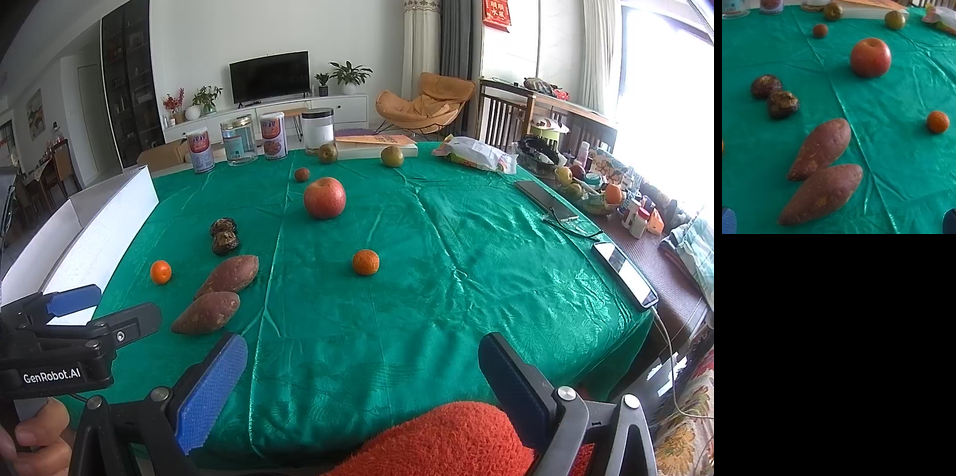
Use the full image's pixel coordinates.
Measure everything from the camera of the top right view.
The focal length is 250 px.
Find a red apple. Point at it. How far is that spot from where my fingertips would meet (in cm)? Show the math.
Where the fingertips would meet: at (837, 202), depth ≈ 13.1 cm
Red apple: at (870, 57), depth ≈ 36.2 cm
Forward = object depth - fingertip depth = 36.2 - 13.1 = 23.1 cm
Right of the fingertips ≈ 4.9 cm
Down from the fingertips ≈ -15.7 cm
Total distance = √(forward² + right² + down²) = √(23.1² + 4.9² + (-15.7)²) = 28.4 cm
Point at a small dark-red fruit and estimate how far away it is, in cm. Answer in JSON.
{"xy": [820, 31], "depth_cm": 47.1}
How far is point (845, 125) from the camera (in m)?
0.269
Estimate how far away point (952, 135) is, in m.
0.328
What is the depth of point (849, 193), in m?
0.220
